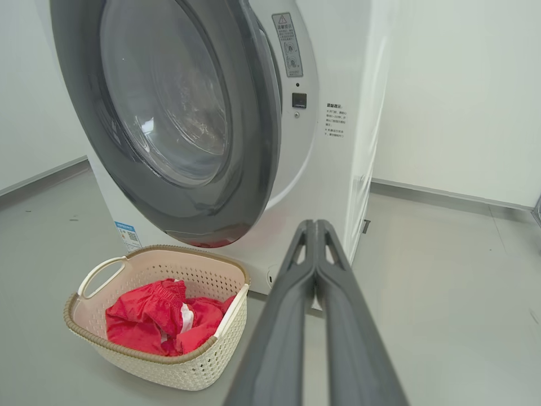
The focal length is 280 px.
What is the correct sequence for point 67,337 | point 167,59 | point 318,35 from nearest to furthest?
point 318,35, point 167,59, point 67,337

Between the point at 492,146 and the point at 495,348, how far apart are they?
613 mm

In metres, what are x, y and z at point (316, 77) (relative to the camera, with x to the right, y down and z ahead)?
(0.063, -0.170, 0.382)

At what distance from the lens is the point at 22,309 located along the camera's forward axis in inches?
26.17

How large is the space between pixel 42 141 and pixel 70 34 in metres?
0.828

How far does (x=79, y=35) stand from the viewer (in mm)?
484

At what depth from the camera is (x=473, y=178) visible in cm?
85.6

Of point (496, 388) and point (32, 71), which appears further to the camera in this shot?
point (32, 71)

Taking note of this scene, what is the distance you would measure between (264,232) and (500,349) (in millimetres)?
546

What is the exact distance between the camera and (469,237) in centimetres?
80.8

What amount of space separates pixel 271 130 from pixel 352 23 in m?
0.174

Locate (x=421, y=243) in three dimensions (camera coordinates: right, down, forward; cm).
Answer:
(46.8, 12.5, 79.9)

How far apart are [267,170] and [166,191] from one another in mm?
265

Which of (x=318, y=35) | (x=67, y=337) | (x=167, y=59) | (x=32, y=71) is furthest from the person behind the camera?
(x=32, y=71)

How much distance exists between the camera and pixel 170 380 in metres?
0.464

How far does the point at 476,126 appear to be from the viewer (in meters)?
0.790

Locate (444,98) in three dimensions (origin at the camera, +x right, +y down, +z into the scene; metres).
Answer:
(0.527, -0.319, 0.799)

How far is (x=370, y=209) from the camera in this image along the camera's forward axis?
986 mm

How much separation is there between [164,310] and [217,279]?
0.412 feet

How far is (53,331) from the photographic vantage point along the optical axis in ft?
1.998

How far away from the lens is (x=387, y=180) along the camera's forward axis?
99.0cm

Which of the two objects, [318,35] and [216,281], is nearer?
[318,35]

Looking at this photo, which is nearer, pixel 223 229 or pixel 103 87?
pixel 223 229
